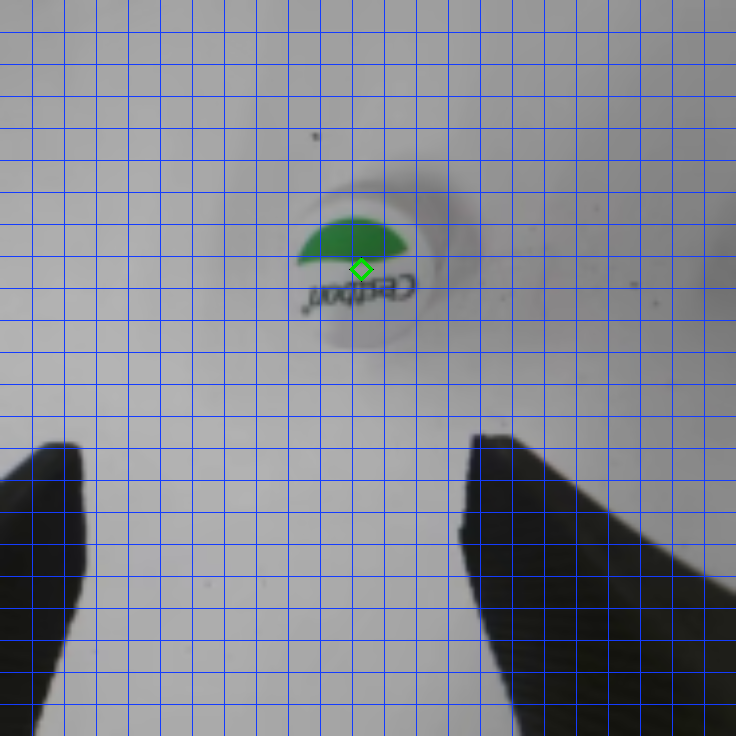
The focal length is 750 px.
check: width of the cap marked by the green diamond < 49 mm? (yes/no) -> yes
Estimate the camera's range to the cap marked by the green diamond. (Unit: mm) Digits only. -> 147
